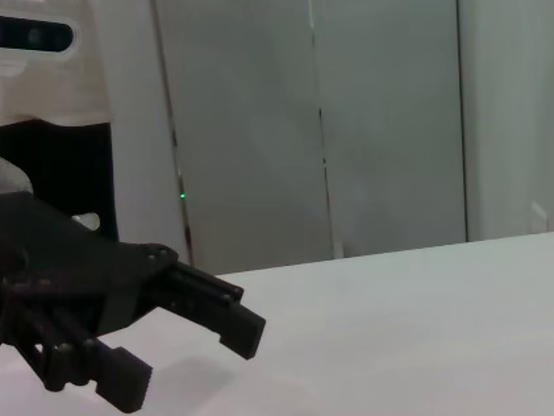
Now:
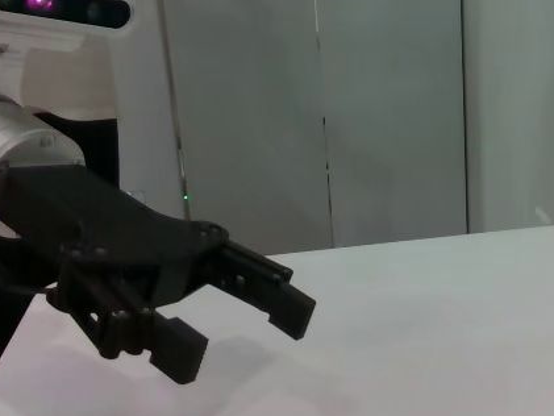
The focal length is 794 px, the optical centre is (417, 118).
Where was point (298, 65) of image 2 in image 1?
[293, 62]
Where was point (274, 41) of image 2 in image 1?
[269, 39]
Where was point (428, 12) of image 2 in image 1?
[423, 8]
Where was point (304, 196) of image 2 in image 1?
[301, 194]
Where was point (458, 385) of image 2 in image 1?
[426, 406]
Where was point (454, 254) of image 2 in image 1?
[433, 265]
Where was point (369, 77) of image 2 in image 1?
[364, 73]
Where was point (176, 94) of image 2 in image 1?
[172, 92]
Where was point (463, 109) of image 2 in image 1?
[460, 106]
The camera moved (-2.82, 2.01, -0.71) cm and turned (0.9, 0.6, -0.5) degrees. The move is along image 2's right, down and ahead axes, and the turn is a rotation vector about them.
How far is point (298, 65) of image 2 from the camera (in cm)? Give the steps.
In image 1: (293, 62)
Lens distortion: small
Corrected for the turn = (293, 62) rotated by (-0.9, -0.6, 0.5) degrees = (285, 73)
Parallax in x = 285 - 298 = -13 px
Pixels from centre = 285 - 417 = -132 px
Depth = (focal length × move right - pixels from centre × move ahead) / parallax = (794 × (-2.82) - (-132) × (-0.71)) / (-13) = (-2239.08 - 93.72) / (-13) = -2332.8 / (-13) = 179.4 cm
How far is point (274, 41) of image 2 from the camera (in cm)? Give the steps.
In image 1: (269, 39)
Lens distortion: small
Corrected for the turn = (269, 39) rotated by (-0.9, -0.6, 0.5) degrees = (261, 50)
Parallax in x = 261 - 274 = -13 px
Pixels from centre = 261 - 417 = -156 px
Depth = (focal length × move right - pixels from centre × move ahead) / parallax = (794 × (-2.82) - (-156) × (-0.71)) / (-13) = (-2239.08 - 110.76) / (-13) = -2349.84 / (-13) = 180.8 cm
